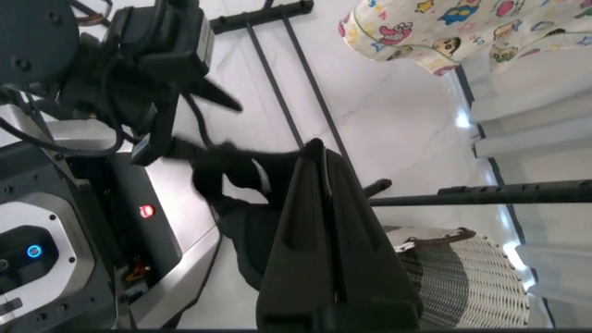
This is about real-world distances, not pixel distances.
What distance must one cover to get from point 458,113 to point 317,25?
71.5 centimetres

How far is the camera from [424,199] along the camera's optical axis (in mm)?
679

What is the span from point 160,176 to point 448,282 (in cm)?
83.4

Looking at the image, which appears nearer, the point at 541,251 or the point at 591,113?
the point at 591,113

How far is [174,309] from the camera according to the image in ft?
2.062

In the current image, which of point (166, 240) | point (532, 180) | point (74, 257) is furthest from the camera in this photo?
point (532, 180)

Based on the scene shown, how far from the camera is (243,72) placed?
0.993 m

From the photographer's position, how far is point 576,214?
1095 millimetres

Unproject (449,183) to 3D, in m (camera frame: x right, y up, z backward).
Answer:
(0.641, -0.069, -1.230)

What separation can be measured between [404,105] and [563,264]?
2.878ft

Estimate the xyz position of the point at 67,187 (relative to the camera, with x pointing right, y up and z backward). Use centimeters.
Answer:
(-30.3, -2.7, -39.6)

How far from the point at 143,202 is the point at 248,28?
2.249 feet

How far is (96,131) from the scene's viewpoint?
2.017 ft

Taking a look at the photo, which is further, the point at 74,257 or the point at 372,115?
the point at 372,115

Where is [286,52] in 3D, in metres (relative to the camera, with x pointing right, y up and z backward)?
(-0.026, 0.404, -1.057)

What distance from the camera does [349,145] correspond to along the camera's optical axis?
3.591 ft

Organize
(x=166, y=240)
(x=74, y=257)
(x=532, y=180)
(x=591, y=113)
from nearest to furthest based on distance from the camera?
(x=74, y=257)
(x=166, y=240)
(x=591, y=113)
(x=532, y=180)

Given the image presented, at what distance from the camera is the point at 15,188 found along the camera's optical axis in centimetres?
37.8

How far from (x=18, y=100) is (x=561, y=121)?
142.0cm

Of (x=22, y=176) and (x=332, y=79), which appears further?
(x=332, y=79)

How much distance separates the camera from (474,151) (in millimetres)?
1283

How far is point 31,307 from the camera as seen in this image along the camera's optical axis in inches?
14.27

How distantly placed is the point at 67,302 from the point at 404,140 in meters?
1.118
